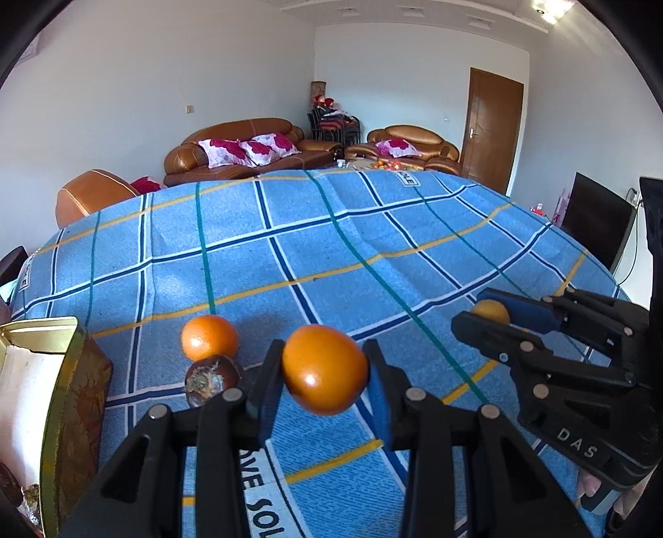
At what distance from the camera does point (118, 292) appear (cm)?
20.5

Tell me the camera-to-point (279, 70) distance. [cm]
263.8

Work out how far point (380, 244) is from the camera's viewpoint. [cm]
28.6

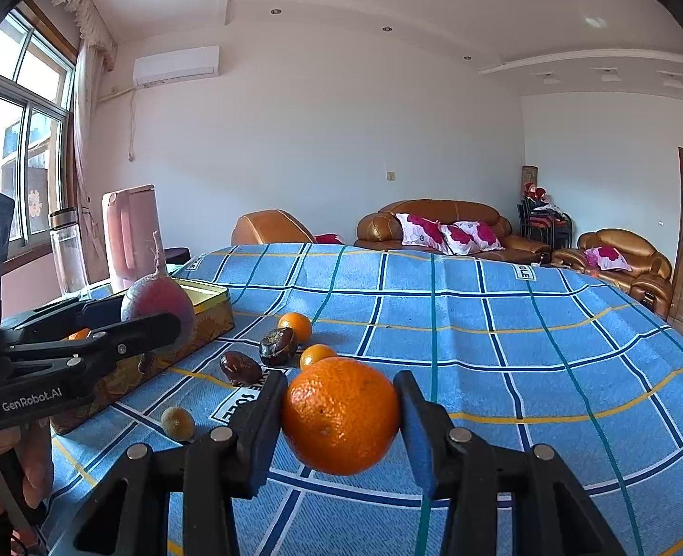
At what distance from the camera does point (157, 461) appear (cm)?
5.9

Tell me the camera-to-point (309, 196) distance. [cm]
267.2

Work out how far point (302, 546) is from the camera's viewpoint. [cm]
10.4

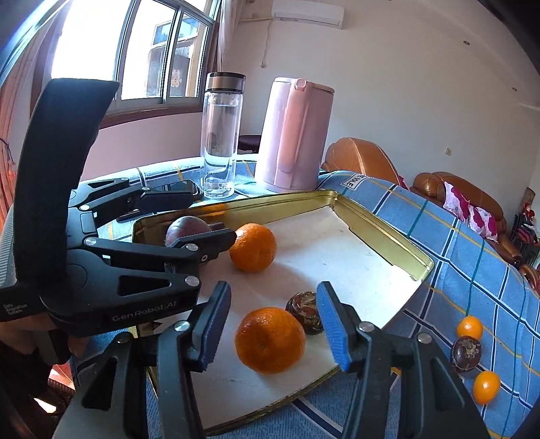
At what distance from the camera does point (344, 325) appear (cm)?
7.3

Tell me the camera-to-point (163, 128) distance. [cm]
124.5

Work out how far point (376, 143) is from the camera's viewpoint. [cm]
204.8

